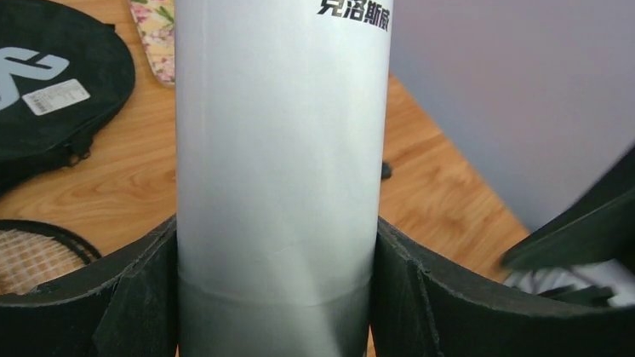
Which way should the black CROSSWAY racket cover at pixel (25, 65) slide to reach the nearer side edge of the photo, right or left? left
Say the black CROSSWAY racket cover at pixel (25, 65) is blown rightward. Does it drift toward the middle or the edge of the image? the middle
